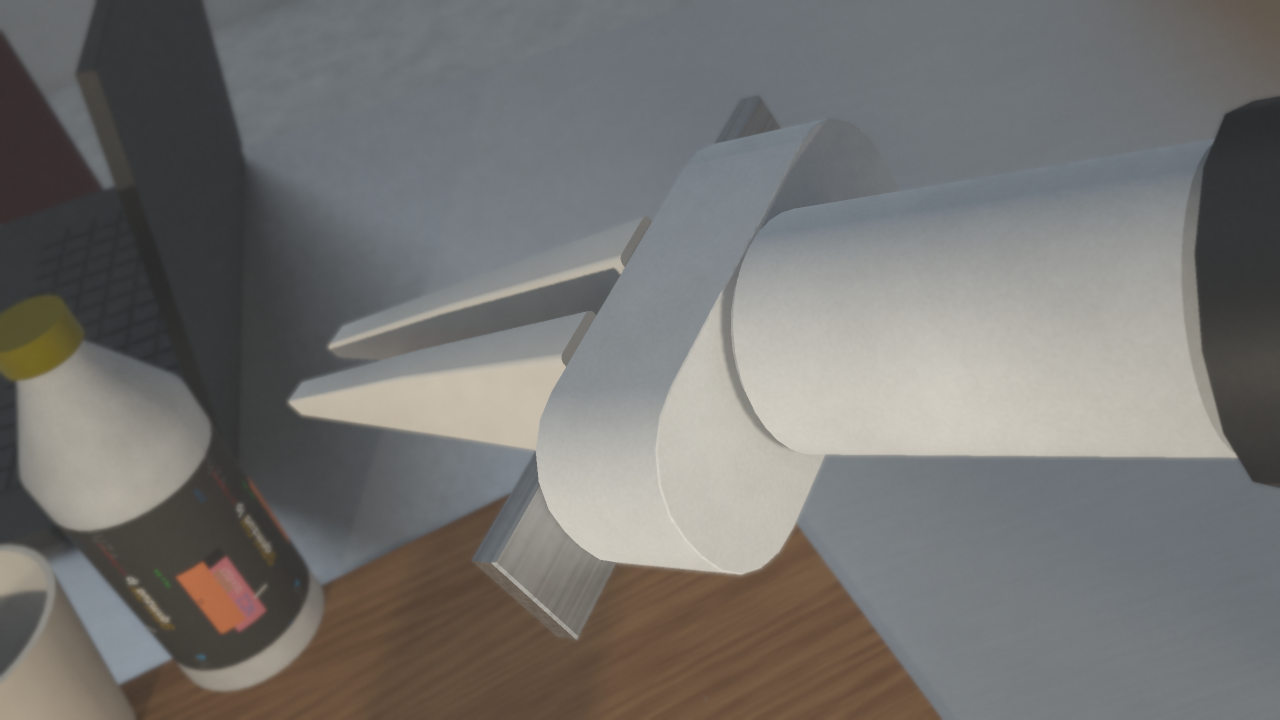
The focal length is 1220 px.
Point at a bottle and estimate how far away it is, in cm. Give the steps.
Pixel: (156, 501)
Edge pixels: (77, 546), (215, 429)
Apparent size = sqrt((215 - 77)**2 + (546 - 429)**2) = 181 px
True size ~ 6.4 cm
Distance from the camera = focal length * true size / apparent size = 1220 * 6.4 / 181 = 43.1 cm
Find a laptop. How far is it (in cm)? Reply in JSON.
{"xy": [170, 216], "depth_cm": 56.8}
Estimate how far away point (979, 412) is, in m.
0.168
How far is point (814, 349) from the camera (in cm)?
18.1
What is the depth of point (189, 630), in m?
0.484
